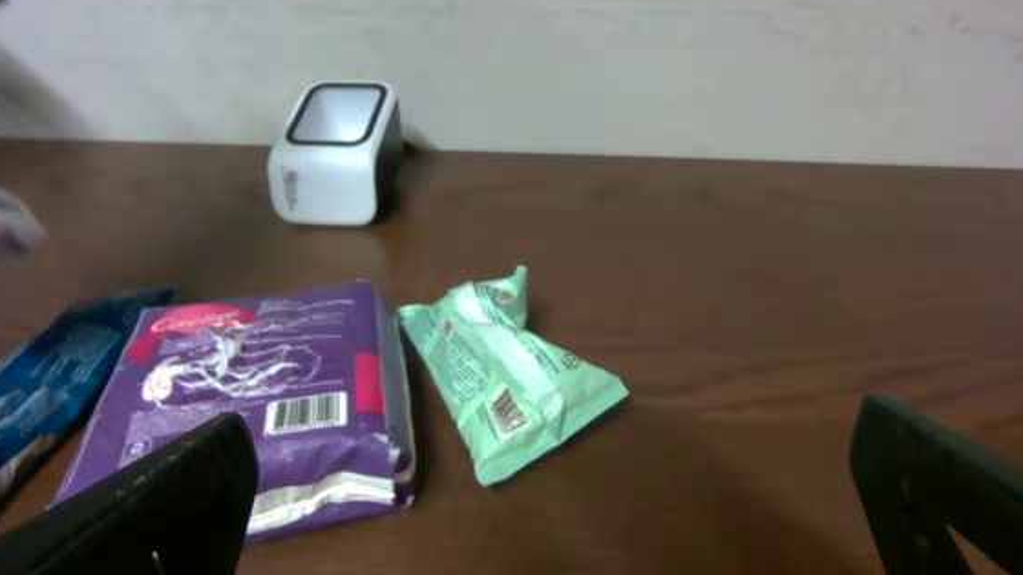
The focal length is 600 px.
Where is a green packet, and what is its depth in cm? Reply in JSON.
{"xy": [508, 375], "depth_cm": 29.1}
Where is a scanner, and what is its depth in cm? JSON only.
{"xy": [335, 152], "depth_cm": 46.1}
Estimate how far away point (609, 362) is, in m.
0.35
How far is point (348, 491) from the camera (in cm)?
24.3
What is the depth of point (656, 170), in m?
0.57
